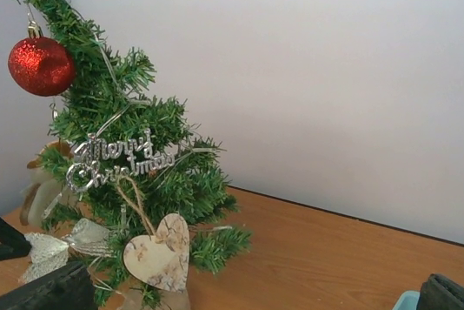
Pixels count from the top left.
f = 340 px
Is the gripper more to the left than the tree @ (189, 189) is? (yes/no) no
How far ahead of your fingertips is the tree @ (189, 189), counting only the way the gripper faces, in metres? 0.226 metres
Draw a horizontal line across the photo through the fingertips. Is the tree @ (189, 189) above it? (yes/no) yes
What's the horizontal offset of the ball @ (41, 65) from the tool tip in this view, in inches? left 7.0 inches
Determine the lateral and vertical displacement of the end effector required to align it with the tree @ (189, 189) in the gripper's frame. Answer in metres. left 0.070 metres / down 0.109 metres
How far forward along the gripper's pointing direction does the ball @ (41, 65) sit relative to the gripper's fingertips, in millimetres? 208 millimetres
